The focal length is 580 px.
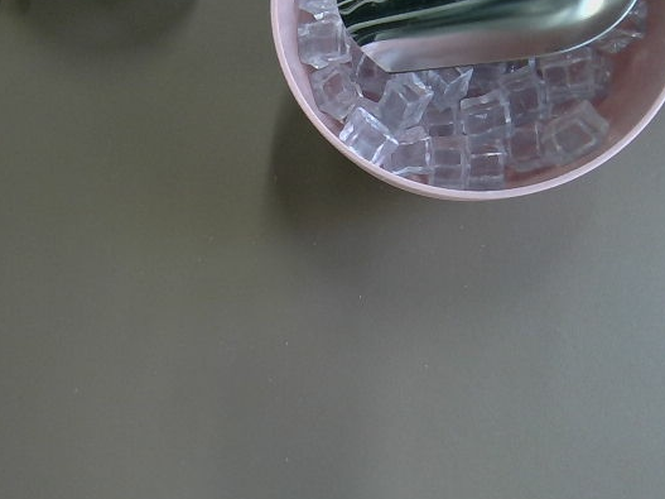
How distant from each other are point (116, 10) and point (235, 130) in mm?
120

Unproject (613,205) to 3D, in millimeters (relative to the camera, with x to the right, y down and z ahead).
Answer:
(172, -27, 362)

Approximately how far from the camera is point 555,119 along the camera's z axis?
1.039 ft

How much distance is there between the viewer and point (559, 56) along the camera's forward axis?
31.9cm

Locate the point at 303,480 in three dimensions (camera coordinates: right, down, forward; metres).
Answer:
(-0.018, 0.140, 0.351)

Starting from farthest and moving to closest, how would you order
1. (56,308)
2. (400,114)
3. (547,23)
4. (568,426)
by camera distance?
(56,308) → (568,426) → (400,114) → (547,23)

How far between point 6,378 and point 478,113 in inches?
13.13

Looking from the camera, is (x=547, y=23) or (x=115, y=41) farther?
(x=115, y=41)

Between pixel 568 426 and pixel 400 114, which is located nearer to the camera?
pixel 400 114

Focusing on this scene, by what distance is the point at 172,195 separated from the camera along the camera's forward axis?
378mm

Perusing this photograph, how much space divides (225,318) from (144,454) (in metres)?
0.097

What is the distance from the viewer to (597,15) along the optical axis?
28.7 cm

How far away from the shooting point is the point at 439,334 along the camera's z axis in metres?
0.358

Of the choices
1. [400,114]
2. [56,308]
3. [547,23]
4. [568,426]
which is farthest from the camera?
[56,308]

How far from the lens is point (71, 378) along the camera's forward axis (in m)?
0.367

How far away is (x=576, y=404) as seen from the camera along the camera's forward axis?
34.8 centimetres

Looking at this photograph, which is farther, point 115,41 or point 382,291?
point 115,41

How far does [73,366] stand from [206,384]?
0.087 m

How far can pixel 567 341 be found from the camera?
35.3cm

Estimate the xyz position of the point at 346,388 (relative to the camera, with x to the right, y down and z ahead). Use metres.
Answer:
(0.008, 0.085, 0.357)

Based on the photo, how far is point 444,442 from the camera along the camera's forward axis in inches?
13.75

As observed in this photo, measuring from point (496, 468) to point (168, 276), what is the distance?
0.765ft

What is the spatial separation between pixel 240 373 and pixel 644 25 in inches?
11.71
